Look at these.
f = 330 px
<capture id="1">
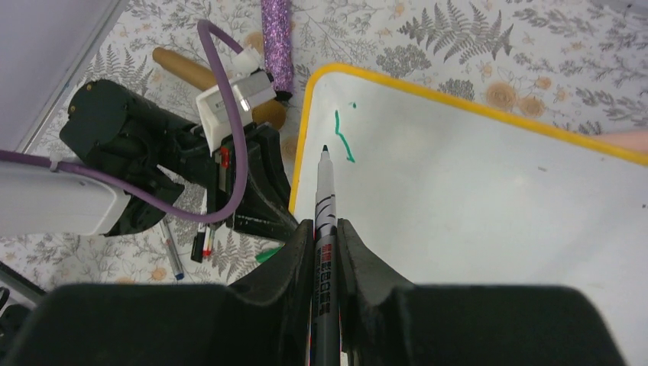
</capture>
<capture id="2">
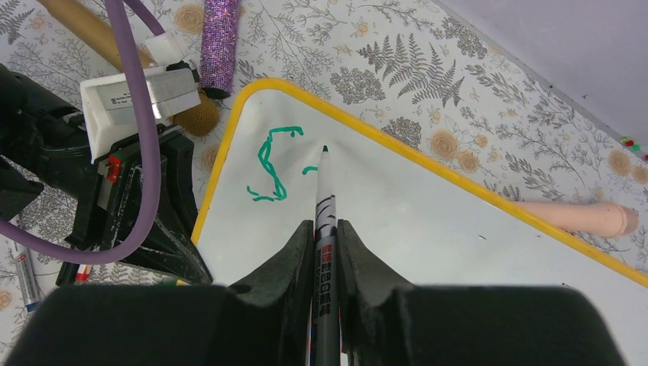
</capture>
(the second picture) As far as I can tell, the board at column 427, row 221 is 214 mm from the camera.
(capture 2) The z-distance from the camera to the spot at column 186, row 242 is 259 mm.
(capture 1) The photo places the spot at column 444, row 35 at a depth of 466 mm.
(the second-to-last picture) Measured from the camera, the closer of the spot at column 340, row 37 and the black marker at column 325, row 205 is the black marker at column 325, row 205.
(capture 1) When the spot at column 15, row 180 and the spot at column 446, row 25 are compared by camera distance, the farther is the spot at column 446, row 25.
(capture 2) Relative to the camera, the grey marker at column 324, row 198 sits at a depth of 146 mm.
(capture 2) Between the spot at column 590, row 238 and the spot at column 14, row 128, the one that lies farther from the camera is the spot at column 590, row 238.
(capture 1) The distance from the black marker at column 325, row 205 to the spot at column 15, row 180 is 224 mm.
